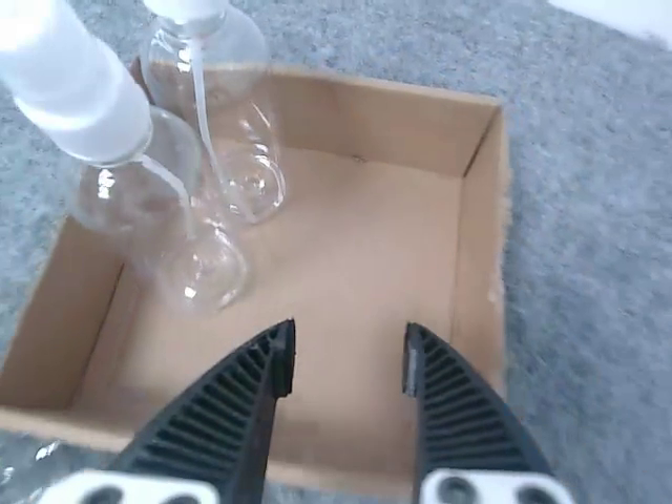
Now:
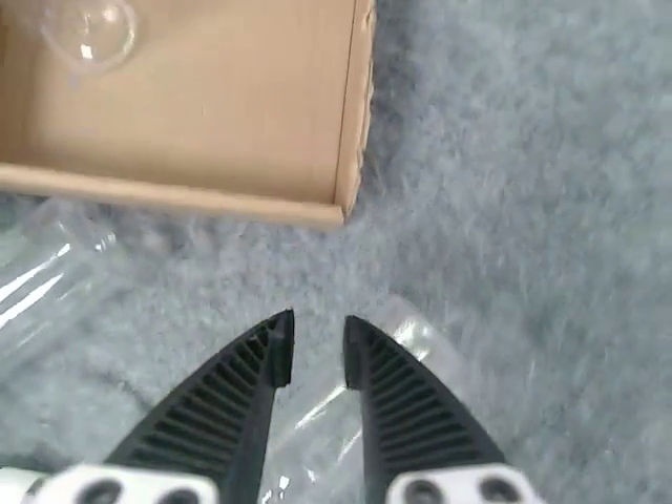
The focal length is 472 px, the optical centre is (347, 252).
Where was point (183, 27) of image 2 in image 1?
[289, 275]
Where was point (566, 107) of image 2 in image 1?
out of view
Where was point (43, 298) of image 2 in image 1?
out of view
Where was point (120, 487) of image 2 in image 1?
on the gripper
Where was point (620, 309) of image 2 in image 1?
out of view
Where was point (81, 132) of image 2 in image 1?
[174, 378]
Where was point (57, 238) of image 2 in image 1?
hidden
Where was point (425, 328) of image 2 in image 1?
out of view
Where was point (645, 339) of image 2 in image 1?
out of view
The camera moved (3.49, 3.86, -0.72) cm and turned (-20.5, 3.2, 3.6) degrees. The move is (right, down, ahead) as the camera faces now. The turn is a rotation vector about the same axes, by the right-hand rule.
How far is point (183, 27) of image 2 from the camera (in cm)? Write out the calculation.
Match in image 1: (289, 275)
Lens distortion: small
With the camera's turn undone = (289, 275) rotated by (20.5, -3.2, -3.6) degrees = (254, 106)
Shift in y = 106 - 27 = 79 px
Pixels from centre = 106 - 252 = -146 px
Depth = (focal length × move down - pixels from centre × move ahead) / shift = (472 × 3.86 - (-146) × (-0.72)) / 79 = (1821.92 - 105.12) / 79 = 1716.8 / 79 = 21.7 cm
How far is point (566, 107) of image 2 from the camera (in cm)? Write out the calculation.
Match in image 1: out of view, so can't triangulate
Depth by eye ≈ 23.8 cm
